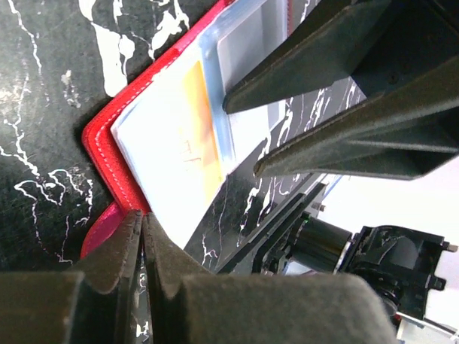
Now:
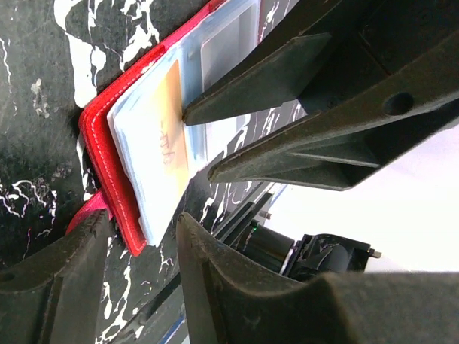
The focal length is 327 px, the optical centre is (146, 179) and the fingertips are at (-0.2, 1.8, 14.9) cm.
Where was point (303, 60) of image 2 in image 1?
[357, 33]
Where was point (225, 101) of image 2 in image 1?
[268, 84]
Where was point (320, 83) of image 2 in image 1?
[378, 56]
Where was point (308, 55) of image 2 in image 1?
[363, 27]
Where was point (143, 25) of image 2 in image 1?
[171, 10]
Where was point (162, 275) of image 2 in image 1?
[206, 268]
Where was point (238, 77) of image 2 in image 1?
[282, 58]
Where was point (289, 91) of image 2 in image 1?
[340, 68]
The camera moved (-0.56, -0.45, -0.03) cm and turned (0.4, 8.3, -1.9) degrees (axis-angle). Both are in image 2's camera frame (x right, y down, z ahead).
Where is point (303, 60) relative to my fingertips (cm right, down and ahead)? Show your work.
In image 1: (357, 33)
Lens distortion: too large to triangulate
Estimated depth ≈ 16.6 cm
Right of the camera = (x − centre x) × depth / focal length = (303 − 146) × 16.6 / 327 = 8.0 cm
Down from the camera = (y − centre y) × depth / focal length = (60 − 179) × 16.6 / 327 = -6.0 cm
From the fingertips = (right, down, depth) − fingertips = (8.0, -6.0, 16.6) − (-0.2, 1.8, 14.9) = (8.2, -7.8, 1.7) cm
Between the fingers? no
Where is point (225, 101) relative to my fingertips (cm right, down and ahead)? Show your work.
In image 1: (268, 84)
Lens distortion: small
Corrected for the turn = (268, 84) rotated by (-0.4, -8.3, 1.9) degrees = (219, 94)
Parallax in y = 94 − 101 = -7 px, too small to triangulate
Estimated depth ≈ 17.3 cm
Right of the camera = (x − centre x) × depth / focal length = (225 − 146) × 17.3 / 327 = 4.2 cm
Down from the camera = (y − centre y) × depth / focal length = (101 − 179) × 17.3 / 327 = -4.1 cm
From the fingertips = (right, down, depth) − fingertips = (4.2, -4.1, 17.3) − (-0.2, 1.8, 14.9) = (4.4, -5.9, 2.4) cm
Between the fingers? no
